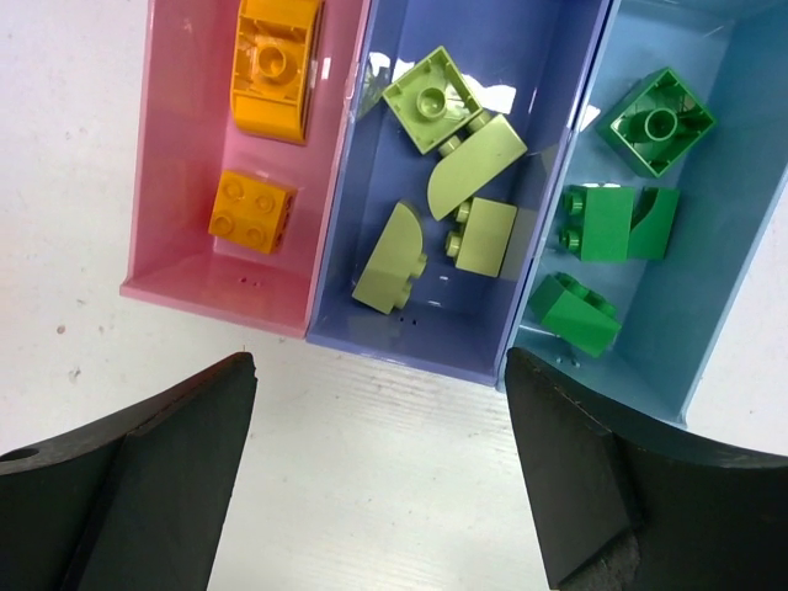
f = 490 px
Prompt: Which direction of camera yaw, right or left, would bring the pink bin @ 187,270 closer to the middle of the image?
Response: Left.

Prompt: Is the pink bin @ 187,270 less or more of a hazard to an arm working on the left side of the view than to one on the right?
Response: More.

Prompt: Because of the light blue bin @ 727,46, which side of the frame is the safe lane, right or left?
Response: Left.

